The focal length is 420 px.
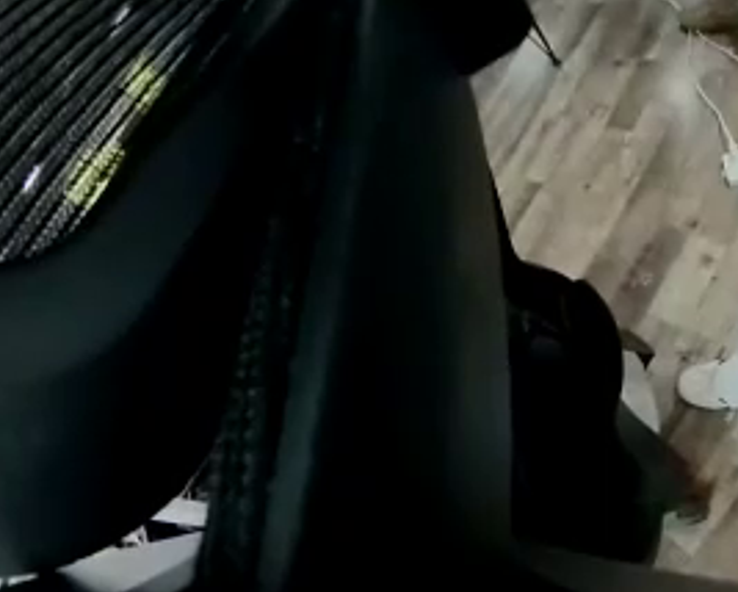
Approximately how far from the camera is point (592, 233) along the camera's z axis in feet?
3.68

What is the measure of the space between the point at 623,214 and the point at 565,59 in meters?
0.78

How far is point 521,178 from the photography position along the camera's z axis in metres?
1.39

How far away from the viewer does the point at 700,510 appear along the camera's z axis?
2.209 feet

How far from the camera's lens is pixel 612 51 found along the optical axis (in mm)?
1302

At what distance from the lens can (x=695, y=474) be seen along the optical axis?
2.345 ft

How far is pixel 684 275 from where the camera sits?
2.958ft

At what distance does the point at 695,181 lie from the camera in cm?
95.4

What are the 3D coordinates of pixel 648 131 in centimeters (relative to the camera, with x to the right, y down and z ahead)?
(83.8, -49.6, 110.1)

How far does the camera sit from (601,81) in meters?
1.29

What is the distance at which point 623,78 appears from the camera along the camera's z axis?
122.8 centimetres

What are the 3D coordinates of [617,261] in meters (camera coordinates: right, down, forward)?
(0.664, -0.097, 1.038)

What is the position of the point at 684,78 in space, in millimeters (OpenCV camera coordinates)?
(978, -675, 1064)
